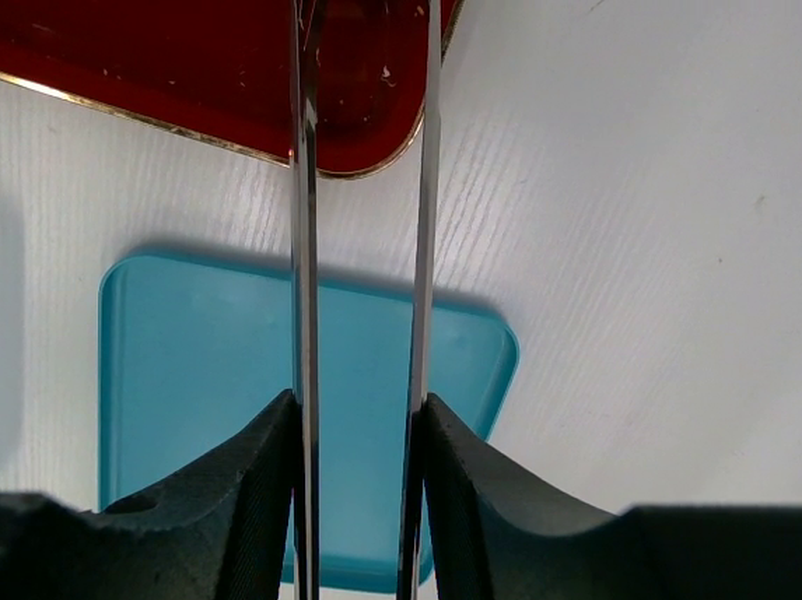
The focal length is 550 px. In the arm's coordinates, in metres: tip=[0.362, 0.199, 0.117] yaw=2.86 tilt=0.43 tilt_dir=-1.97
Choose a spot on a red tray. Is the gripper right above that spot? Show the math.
Red tray: at (196, 69)
Where the gripper would land: (350, 278)
Gap right in the image ≈ -0.055 m
Gap up in the image ≈ 0.083 m
Image right, in the arm's axes = (cos(yaw), sin(yaw)) = (cos(2.86), sin(2.86)) = (-0.961, 0.278)
Image up, in the arm's axes = (-sin(yaw), cos(yaw)) = (-0.278, -0.961)
Move = gap right × image right + gap up × image up = -0.055 × (-0.961, 0.278) + 0.083 × (-0.278, -0.961) = (0.030, -0.095) m
Goal = tip + move = (0.362, 0.199) + (0.030, -0.095) = (0.392, 0.104) m
Distance to move = √(0.030² + (-0.095)²) = 0.100 m
Lined up (within 0.02 m)? 0.100 ≥ 0.02, so no
